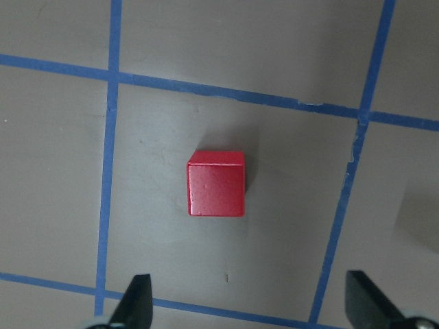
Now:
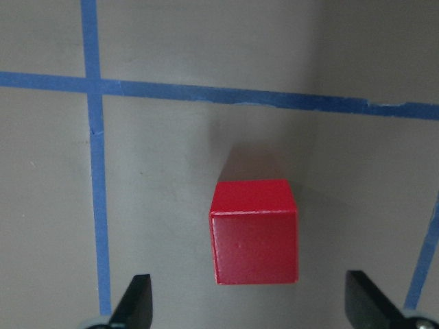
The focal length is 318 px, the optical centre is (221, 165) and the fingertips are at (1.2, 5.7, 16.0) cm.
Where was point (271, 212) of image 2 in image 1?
[228, 164]
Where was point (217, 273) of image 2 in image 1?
[190, 207]
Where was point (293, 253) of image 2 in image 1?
[241, 194]
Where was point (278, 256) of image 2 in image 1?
[231, 195]
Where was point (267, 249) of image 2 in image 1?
[224, 191]
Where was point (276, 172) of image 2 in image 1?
[236, 146]
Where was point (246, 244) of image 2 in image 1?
[211, 186]
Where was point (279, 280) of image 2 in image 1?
[231, 214]
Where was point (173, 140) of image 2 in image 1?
[165, 119]
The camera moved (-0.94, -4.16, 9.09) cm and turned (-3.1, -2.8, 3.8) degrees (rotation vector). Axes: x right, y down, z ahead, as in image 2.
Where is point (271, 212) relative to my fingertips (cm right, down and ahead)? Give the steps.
In image 1: (228, 164)
Lens distortion: small
Corrected for the turn = (228, 164) rotated by (3.1, 2.8, -3.8) degrees = (243, 146)
Disparity in y = 146 − 212 = -66 px
Pixels from centre = 146 − 165 = -19 px
Depth = (focal length × move down − pixels from centre × move ahead) / disparity = (318 × (-4.16) − (-19) × 9.09) / (-66) = (-1322.88 − (-172.71)) / (-66) = -1150.17 / (-66) = 17.4 cm
Right of the camera = (x − centre x) × depth / focal length = (271 − 221) × 17.4 / 318 = 2.7 cm
Down from the camera = (y − centre y) × depth / focal length = (212 − 165) × 17.4 / 318 = 2.6 cm
From the fingertips = (right, down, depth) − fingertips = (2.7, 2.6, 17.4) − (1.2, 5.7, 16.0) = (1.5, -3.1, 1.4) cm
Between the fingers? no
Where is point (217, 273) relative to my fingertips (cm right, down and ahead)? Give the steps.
In image 1: (190, 207)
Lens distortion: small
Corrected for the turn = (190, 207) rotated by (3.1, 2.8, -3.8) degrees = (208, 191)
Disparity in y = 191 − 273 = -82 px
Pixels from centre = 191 − 165 = 26 px
Depth = (focal length × move down − pixels from centre × move ahead) / disparity = (318 × (-4.16) − 26 × 9.09) / (-82) = (-1322.88 − 236.34) / (-82) = -1559.22 / (-82) = 19.0 cm
Right of the camera = (x − centre x) × depth / focal length = (217 − 221) × 19.0 / 318 = -0.2 cm
Down from the camera = (y − centre y) × depth / focal length = (273 − 165) × 19.0 / 318 = 6.5 cm
From the fingertips = (right, down, depth) − fingertips = (-0.2, 6.5, 19.0) − (1.2, 5.7, 16.0) = (-1.4, 0.8, 3.0) cm
Between the fingers? no
